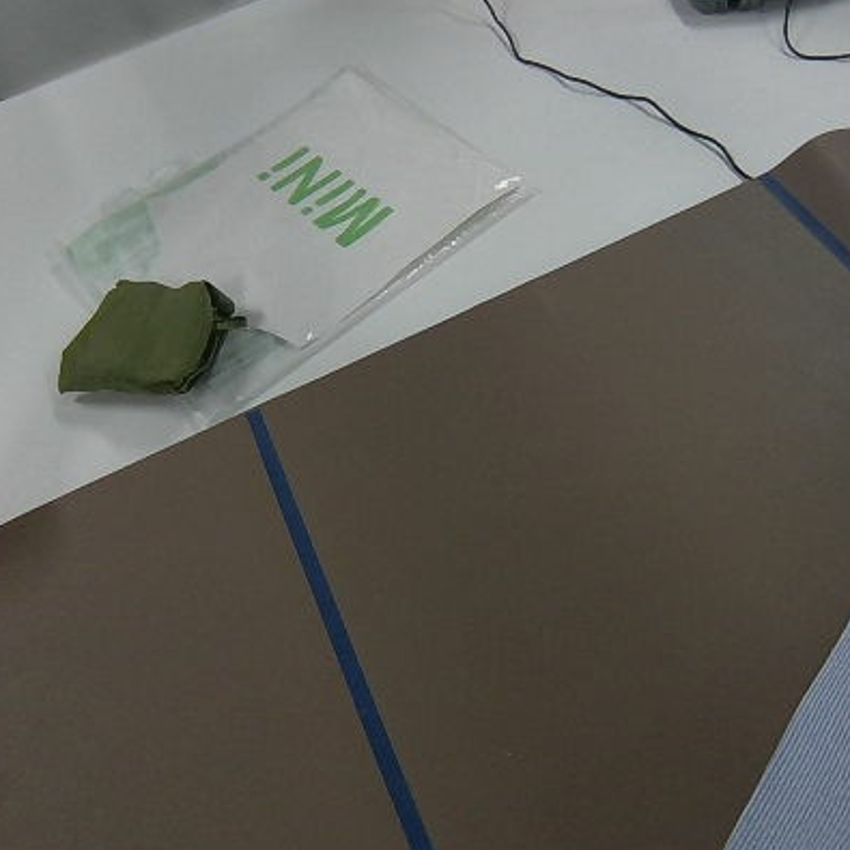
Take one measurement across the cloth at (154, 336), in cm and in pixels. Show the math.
Real size ~ 11.7 cm
Edge pixels: (79, 335), (223, 338)
Apparent size = sqrt((223 - 79)**2 + (338 - 335)**2) = 144 px
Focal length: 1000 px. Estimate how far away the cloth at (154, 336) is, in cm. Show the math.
Distance = focal length * real size / apparent size = 1000 * 11.7 / 144 = 81.2 cm
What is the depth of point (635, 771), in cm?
49.7
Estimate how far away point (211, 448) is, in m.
0.65
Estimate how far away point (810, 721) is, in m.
0.50
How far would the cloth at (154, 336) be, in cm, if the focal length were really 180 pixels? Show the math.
Distance = focal length * real size / apparent size = 180 * 11.7 / 144 = 14.6 cm
